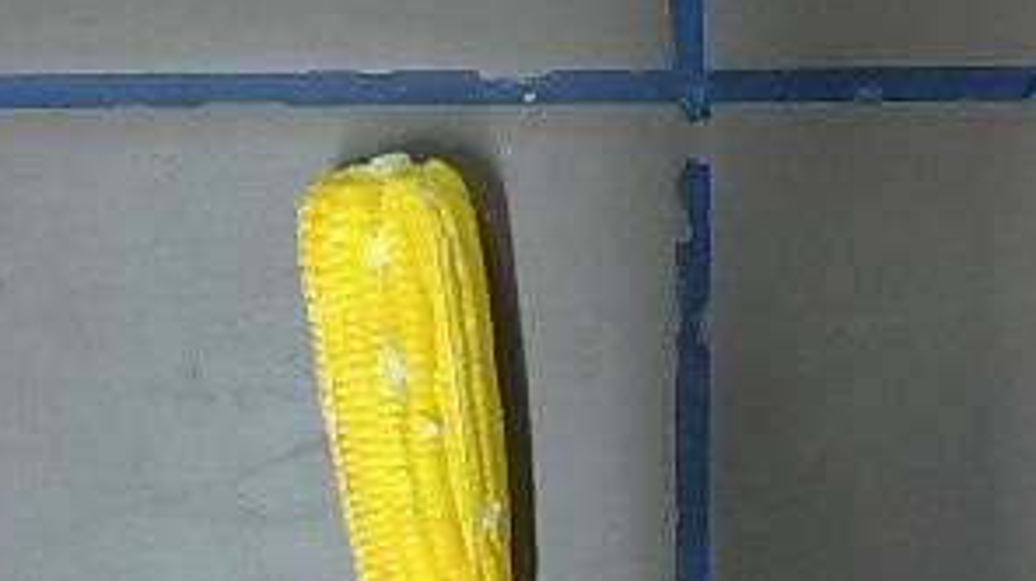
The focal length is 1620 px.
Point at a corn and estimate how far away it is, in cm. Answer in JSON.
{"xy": [390, 229], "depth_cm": 44.3}
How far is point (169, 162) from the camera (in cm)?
48.7
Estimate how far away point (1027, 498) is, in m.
0.496
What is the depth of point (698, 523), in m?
0.499
